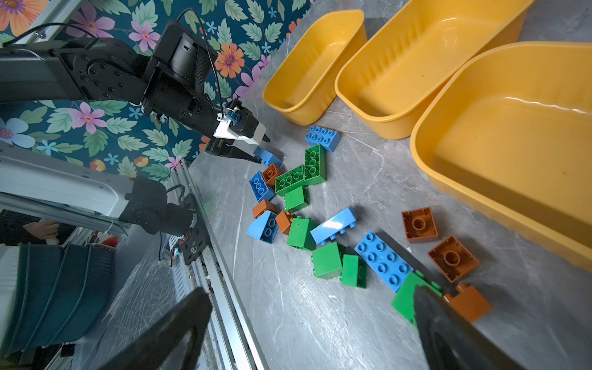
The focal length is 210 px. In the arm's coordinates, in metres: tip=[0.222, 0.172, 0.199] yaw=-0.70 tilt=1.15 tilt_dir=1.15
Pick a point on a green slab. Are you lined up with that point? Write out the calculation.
Green slab: at (325, 257)
Spot straight below the gripper: (394, 315)
Gap right in the image ≈ -0.064 m
Gap up in the image ≈ 0.059 m
Image right, in the arm's axes = (cos(yaw), sin(yaw)) = (cos(-0.70), sin(-0.70)) = (0.765, -0.644)
Image up, in the arm's axes = (-sin(yaw), cos(yaw)) = (0.644, 0.765)
Move = gap right * image right + gap up * image up = -0.064 * (0.765, -0.644) + 0.059 * (0.644, 0.765) = (-0.011, 0.086) m
Target = tip + move = (0.222, 0.172) + (-0.011, 0.086) = (0.211, 0.258) m
Distance to move = sqrt((-0.011)^2 + 0.086^2) = 0.087 m
Lined up (within 0.02 m)? 0.087 >= 0.02, so no
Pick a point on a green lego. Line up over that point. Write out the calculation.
Green lego: at (301, 240)
Spot straight below the gripper: (394, 315)
Gap right in the image ≈ -0.102 m
Gap up in the image ≈ 0.087 m
Image right, in the arm's axes = (cos(yaw), sin(yaw)) = (cos(-0.70), sin(-0.70)) = (0.765, -0.644)
Image up, in the arm's axes = (-sin(yaw), cos(yaw)) = (0.644, 0.765)
Move = gap right * image right + gap up * image up = -0.102 * (0.765, -0.644) + 0.087 * (0.644, 0.765) = (-0.022, 0.132) m
Target = tip + move = (0.222, 0.172) + (-0.022, 0.132) = (0.200, 0.304) m
Distance to move = sqrt((-0.022)^2 + 0.132^2) = 0.134 m
Lined up already (within 0.02 m)? 0.134 >= 0.02, so no
